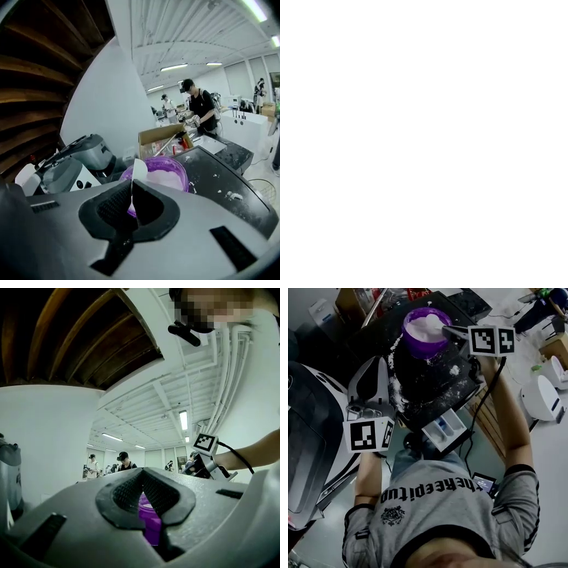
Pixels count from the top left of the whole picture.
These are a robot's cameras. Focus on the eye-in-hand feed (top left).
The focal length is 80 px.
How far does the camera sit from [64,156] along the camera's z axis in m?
0.714

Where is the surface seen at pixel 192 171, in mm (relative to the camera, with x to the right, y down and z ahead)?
(234, 139, 327)

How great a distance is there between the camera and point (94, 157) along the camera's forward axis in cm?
85.3

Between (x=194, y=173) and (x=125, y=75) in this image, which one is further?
(x=125, y=75)

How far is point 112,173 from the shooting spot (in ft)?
3.378

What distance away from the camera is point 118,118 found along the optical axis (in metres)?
1.333

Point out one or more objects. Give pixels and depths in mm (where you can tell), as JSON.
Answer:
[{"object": "spoon", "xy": [139, 170]}, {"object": "bowl", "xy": [169, 173], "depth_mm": 226}]

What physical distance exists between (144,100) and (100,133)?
0.963m

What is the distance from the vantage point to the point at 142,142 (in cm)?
95.8

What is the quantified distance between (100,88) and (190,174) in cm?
149.2

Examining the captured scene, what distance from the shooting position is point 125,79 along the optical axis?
113.9 centimetres

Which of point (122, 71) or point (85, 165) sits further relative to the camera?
point (122, 71)

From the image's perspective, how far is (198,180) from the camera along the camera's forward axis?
0.900 ft

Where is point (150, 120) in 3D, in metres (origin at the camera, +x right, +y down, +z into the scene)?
(0.198, -0.366, 1.496)

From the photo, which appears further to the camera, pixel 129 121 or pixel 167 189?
pixel 129 121

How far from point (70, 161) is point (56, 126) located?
1.357m

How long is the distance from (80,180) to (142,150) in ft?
2.206

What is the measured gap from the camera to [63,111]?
1.040 meters
